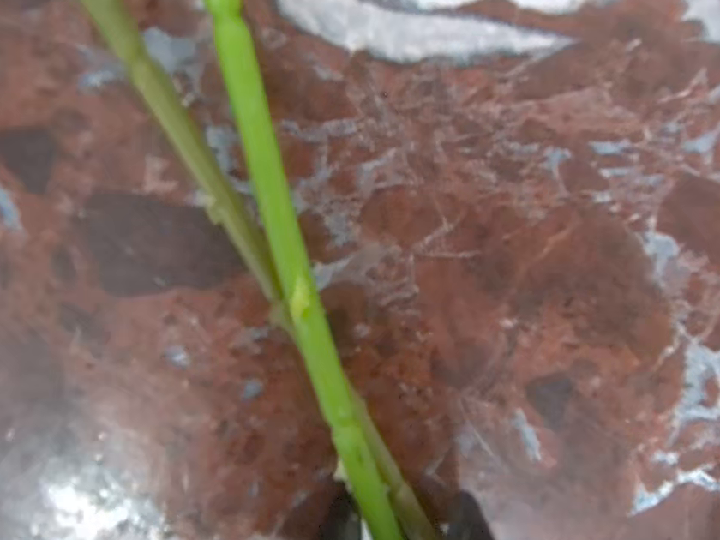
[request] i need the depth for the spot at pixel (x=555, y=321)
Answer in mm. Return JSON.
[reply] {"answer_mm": 97}
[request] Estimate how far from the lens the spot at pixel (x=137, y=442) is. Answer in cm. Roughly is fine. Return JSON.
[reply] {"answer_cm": 10}
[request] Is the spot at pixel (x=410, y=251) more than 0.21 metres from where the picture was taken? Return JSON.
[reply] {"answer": false}
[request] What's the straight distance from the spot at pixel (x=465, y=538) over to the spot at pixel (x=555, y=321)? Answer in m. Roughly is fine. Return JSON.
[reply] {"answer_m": 0.03}
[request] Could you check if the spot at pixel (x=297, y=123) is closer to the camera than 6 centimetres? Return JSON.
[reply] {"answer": false}
